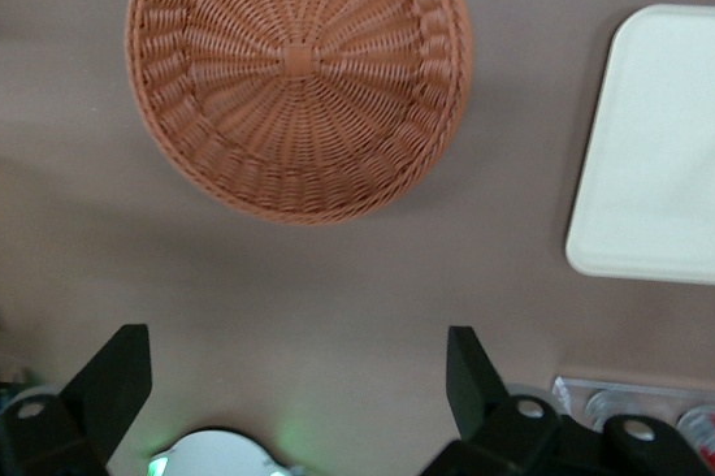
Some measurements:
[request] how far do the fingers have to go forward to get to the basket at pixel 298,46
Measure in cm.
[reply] 32 centimeters.
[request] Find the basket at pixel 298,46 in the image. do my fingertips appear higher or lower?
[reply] Lower.
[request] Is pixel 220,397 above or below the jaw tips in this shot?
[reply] Below.
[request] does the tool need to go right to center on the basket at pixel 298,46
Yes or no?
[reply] No.
